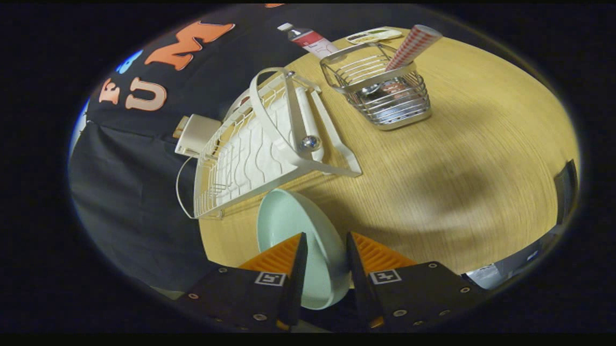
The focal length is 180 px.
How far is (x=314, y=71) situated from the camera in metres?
0.323

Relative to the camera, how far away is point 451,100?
132 mm

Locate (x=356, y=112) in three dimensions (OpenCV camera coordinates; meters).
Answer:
(0.066, -0.095, 0.223)

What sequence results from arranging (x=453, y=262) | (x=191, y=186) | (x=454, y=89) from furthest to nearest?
(x=191, y=186) > (x=454, y=89) > (x=453, y=262)

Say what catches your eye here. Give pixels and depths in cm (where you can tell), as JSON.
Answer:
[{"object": "round wooden bench", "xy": [454, 152], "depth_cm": 12.8}, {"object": "tube", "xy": [308, 39]}, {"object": "white wire dish rack", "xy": [249, 147]}, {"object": "wire basket", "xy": [386, 91]}, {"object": "red-checked roll", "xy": [415, 44]}]

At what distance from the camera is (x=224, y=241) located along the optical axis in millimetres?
398

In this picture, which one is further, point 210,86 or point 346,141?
point 210,86

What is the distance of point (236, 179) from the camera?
15.71 inches

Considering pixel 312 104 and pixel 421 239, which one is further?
pixel 312 104

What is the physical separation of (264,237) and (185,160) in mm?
941

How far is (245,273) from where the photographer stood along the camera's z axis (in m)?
0.075

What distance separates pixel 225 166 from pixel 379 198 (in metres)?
0.432

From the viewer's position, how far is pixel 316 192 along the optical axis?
0.234 meters

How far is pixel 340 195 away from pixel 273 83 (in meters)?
0.289

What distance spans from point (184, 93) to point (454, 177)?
0.916m

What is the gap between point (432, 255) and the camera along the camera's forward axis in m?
0.121

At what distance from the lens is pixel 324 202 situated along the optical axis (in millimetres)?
222

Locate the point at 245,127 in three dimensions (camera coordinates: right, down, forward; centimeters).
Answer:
(-16.6, -13.7, 43.4)
